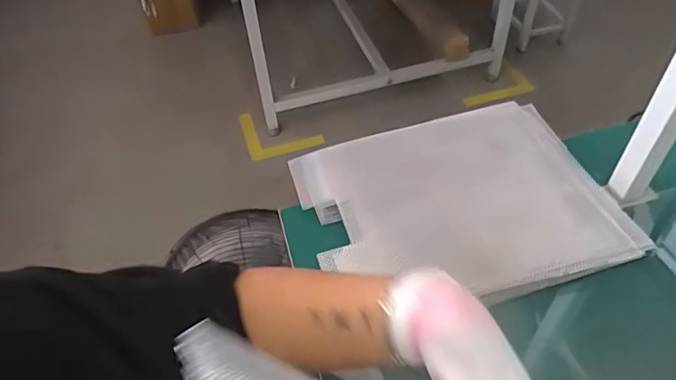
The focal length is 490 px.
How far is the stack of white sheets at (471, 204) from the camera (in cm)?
63.8
